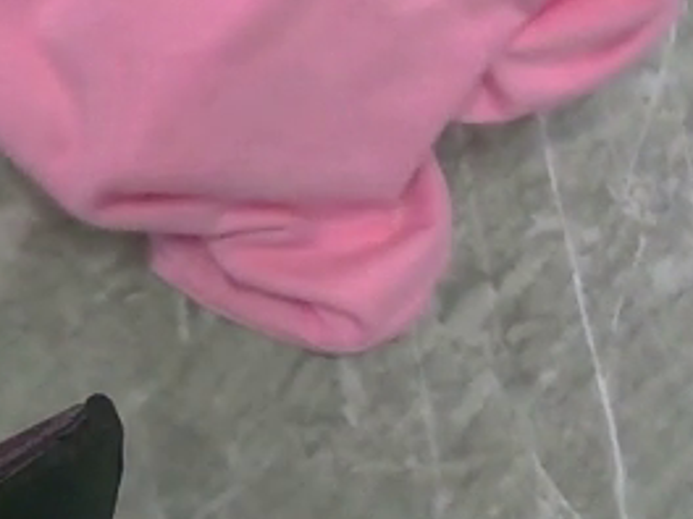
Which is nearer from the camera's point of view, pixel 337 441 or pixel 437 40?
pixel 437 40

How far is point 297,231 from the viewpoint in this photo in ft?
1.08

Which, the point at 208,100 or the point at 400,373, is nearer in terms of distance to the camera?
the point at 208,100

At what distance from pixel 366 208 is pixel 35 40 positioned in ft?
0.40

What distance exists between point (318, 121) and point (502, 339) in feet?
0.44

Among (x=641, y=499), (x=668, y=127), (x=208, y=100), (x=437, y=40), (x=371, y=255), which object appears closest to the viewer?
(x=208, y=100)

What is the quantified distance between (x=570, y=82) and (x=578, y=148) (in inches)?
4.06

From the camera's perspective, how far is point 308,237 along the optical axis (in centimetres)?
33.2

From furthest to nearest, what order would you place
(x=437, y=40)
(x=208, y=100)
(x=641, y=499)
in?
(x=641, y=499) → (x=437, y=40) → (x=208, y=100)

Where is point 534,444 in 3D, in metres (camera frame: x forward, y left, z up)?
(0.377, -0.070, -0.069)

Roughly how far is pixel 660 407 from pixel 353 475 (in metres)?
0.14

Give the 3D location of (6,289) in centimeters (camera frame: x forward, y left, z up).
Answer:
(31.8, 10.1, -0.9)

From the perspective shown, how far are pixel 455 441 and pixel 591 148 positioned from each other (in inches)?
5.51

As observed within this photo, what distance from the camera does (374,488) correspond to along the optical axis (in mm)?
348

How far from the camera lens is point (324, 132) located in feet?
0.96

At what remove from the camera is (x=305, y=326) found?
0.34m

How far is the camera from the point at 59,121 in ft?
0.87

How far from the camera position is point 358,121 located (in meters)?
0.30

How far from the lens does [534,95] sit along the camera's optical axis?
0.32m

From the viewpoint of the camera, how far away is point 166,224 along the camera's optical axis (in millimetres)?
295

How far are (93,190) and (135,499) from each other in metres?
0.10

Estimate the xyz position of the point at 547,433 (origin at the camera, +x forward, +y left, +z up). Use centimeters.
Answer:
(38.0, -7.6, -6.6)
